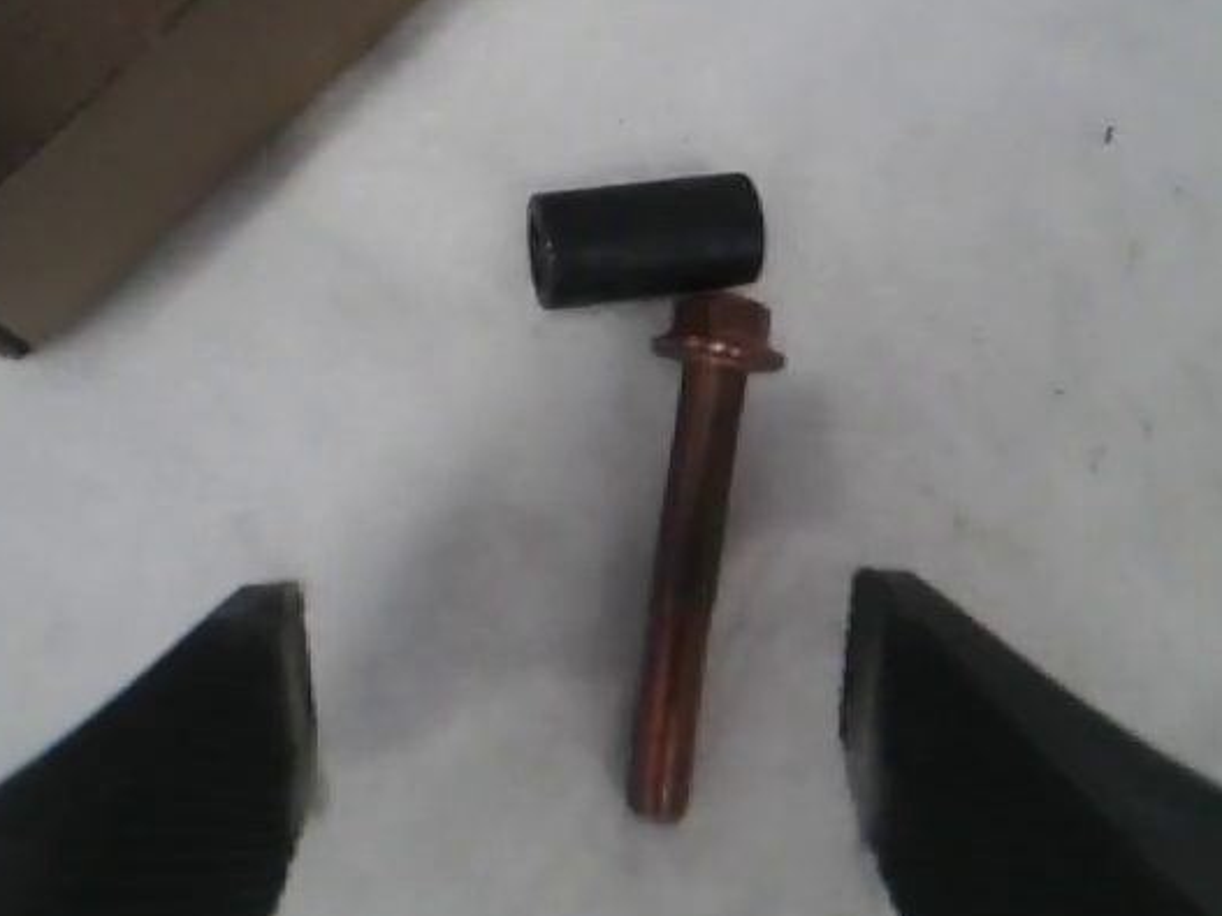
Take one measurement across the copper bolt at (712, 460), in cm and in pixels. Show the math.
Actual size ≈ 6.7 cm
Opposite edges: (695, 752), (722, 296)
Apparent size = √((722 − 695)² + (752 − 296)²) = 457 px
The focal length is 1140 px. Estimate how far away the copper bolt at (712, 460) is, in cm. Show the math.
Distance from the camera = focal length × actual size / apparent size = 1140 × 6.7 / 457 = 16.7 cm
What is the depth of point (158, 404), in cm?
16.7
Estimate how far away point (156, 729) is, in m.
0.087
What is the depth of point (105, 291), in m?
0.167
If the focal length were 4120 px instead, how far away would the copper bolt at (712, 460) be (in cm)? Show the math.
Distance from the camera = focal length × actual size / apparent size = 4120 × 6.7 / 457 = 60.4 cm
